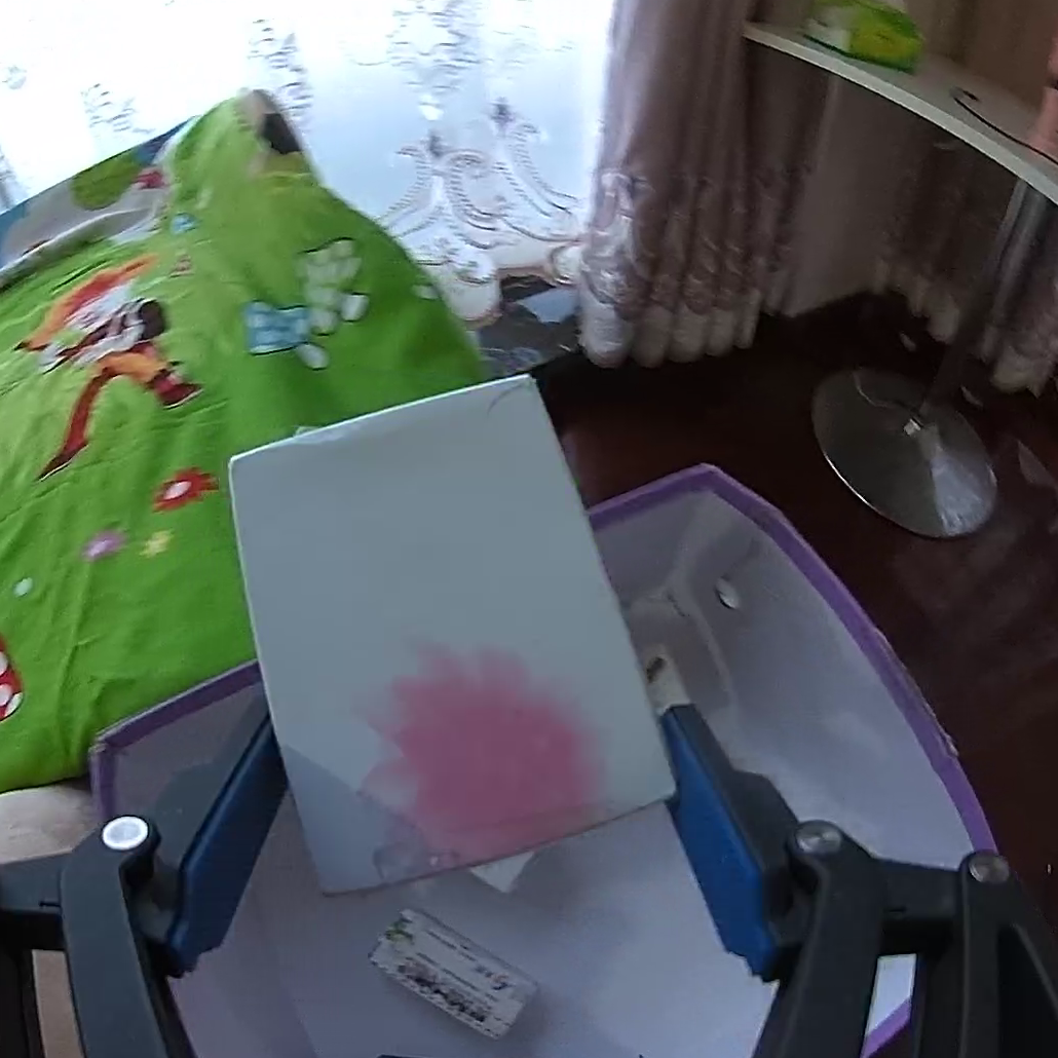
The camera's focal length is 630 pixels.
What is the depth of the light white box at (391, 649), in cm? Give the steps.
True span: about 6.4 cm
Endpoints: (265, 687), (608, 584)
Span in pixels = sqrt((608 - 265)^2 + (687 - 584)^2) = 358 px
Distance = focal length * true span / span in pixels = 630 * 6.4 / 358 = 11.3 cm
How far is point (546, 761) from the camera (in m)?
0.103
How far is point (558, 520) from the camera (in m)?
0.116
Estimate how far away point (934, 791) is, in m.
0.193
